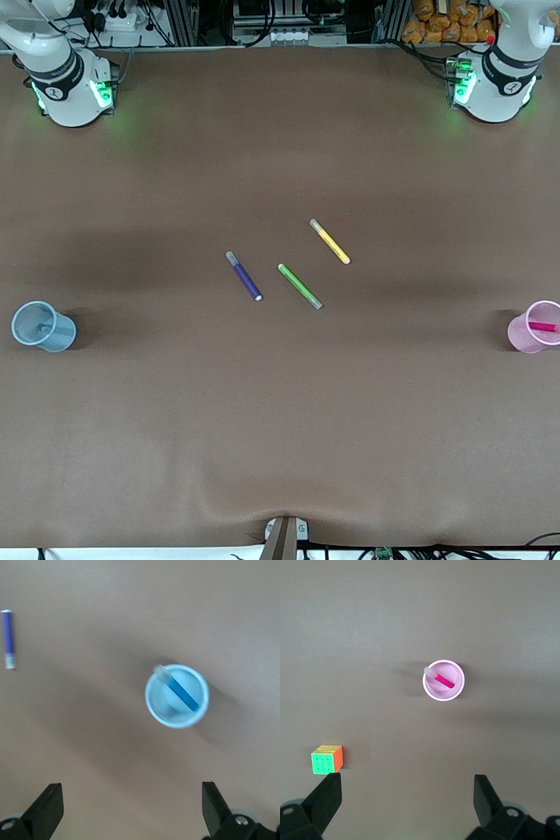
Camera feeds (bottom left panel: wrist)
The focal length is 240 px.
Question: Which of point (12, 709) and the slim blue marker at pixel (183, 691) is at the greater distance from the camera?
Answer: point (12, 709)

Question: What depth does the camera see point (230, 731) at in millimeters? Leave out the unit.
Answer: 405

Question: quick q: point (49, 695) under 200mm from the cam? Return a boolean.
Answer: False

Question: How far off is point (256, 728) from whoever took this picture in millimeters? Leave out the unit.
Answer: 389

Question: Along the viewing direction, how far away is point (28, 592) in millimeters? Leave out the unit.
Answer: 525

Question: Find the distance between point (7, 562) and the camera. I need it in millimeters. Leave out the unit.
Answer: 537

